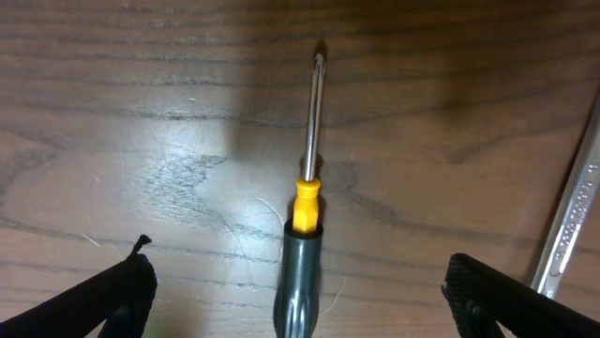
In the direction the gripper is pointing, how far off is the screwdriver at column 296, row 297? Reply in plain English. The approach-axis offset between the TCP and the screwdriver at column 296, row 297 is 3.5 cm.
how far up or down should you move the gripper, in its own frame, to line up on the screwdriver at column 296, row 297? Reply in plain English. In the tool frame, the vertical correction needed to align with the screwdriver at column 296, row 297 is 4.6 cm down.
